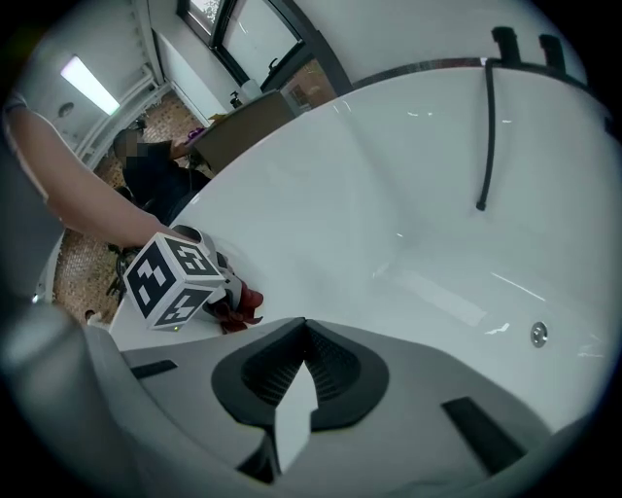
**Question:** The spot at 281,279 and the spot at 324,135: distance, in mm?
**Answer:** 376mm.

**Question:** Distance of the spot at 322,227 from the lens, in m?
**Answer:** 0.362m.

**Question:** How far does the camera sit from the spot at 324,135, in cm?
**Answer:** 32.3cm.

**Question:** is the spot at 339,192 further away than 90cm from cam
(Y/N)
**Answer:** N.

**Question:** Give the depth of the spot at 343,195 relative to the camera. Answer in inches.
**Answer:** 14.5in.

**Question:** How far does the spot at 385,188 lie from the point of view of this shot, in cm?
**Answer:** 38.4cm.

